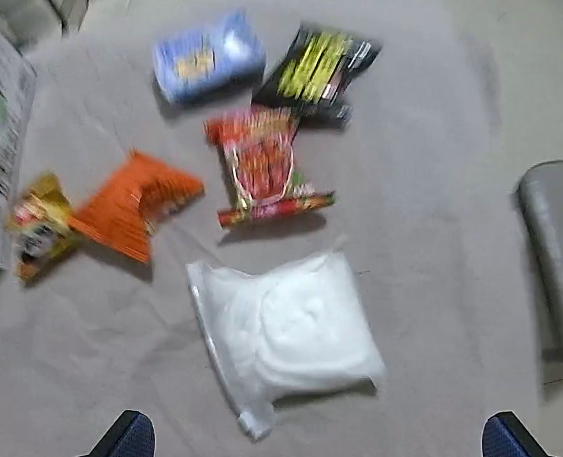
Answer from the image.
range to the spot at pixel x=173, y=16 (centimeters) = 39.8
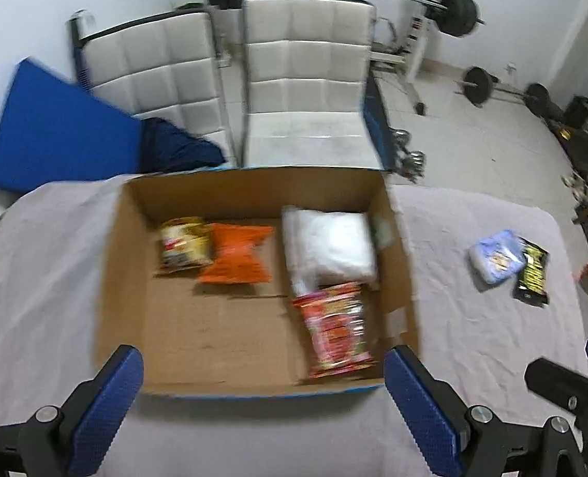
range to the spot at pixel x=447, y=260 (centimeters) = 45.0
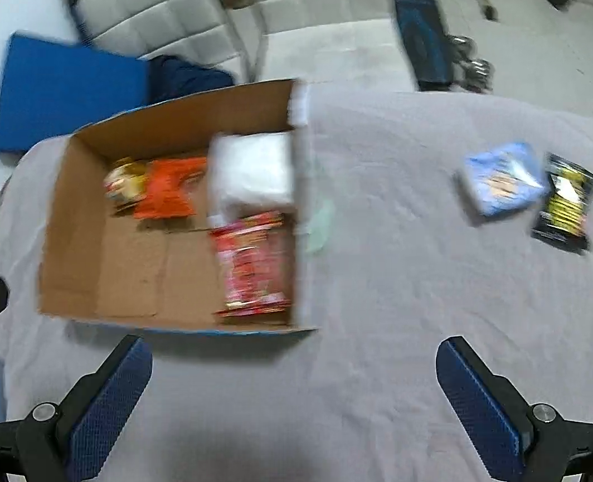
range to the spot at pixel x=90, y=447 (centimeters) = 6.1
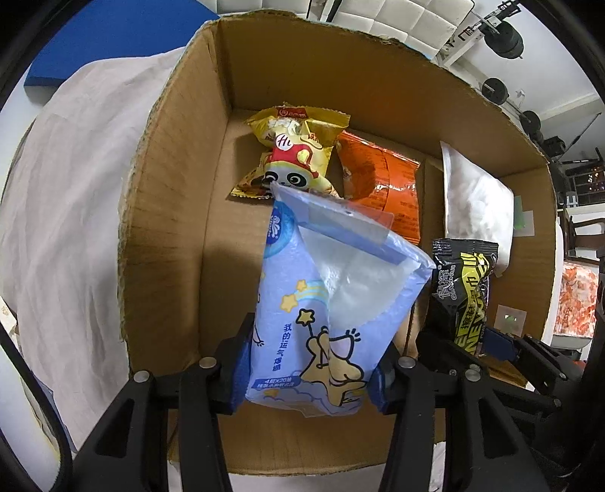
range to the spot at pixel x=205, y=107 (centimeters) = 11.4
